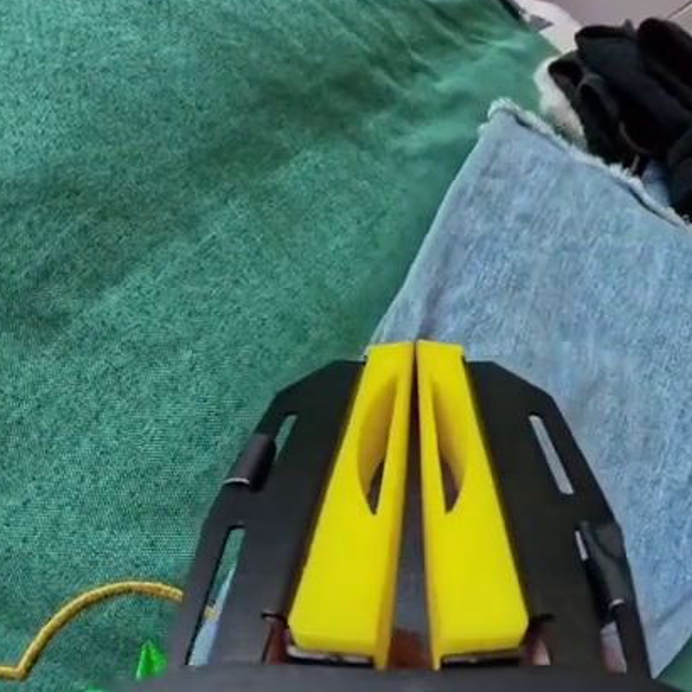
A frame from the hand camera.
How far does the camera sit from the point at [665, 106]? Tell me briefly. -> Approximately 15.6 inches.
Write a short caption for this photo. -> Gripper reaching over denim on green fabric
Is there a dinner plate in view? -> No, there is no dinner plate in view, mainly fabric and your gripper.
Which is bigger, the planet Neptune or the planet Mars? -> Neptune is much bigger than Mars.
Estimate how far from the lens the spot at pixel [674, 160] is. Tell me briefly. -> Maybe 15.3 inches.
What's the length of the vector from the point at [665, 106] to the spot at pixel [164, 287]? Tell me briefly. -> 20.1 inches or so.
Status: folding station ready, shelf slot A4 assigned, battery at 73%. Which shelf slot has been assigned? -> Slot A4
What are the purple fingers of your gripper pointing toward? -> Your gripper's fingers are yellow, not purple, and they point toward the light blue denim.
